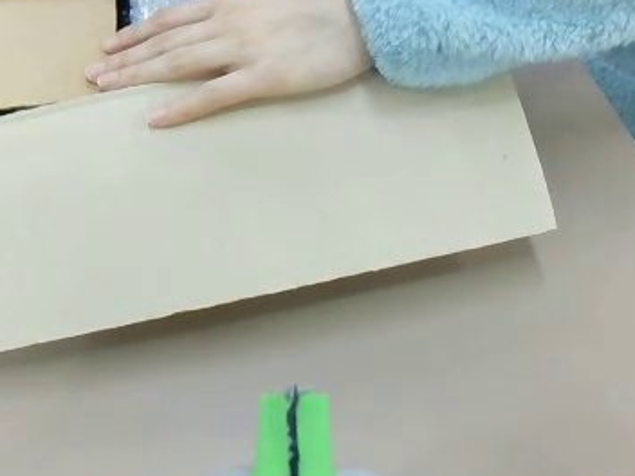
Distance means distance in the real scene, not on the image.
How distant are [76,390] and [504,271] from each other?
0.891 feet

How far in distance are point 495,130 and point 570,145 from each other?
0.139m

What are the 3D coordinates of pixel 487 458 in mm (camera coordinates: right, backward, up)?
(97, -335, -122)

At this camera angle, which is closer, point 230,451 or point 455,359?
point 230,451

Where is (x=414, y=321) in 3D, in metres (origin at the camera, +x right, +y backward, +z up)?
(0.058, -0.379, -0.050)

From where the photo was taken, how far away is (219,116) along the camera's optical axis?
0.333 m

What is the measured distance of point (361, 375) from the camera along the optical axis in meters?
0.359

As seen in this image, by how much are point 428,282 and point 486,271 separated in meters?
0.040

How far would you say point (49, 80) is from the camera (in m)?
0.340

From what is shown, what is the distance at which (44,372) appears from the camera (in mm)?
346

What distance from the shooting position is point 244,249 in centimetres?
32.9

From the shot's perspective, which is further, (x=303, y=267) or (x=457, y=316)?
(x=457, y=316)

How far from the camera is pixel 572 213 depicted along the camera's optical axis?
0.428 meters

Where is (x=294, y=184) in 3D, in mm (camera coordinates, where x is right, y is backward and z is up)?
(-12, -335, 28)

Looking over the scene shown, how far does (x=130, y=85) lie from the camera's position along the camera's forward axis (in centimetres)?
33.4

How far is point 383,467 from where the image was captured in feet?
1.085

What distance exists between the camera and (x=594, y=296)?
0.394 m

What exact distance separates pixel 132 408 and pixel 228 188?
13.4 centimetres

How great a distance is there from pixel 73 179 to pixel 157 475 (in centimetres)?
16.4
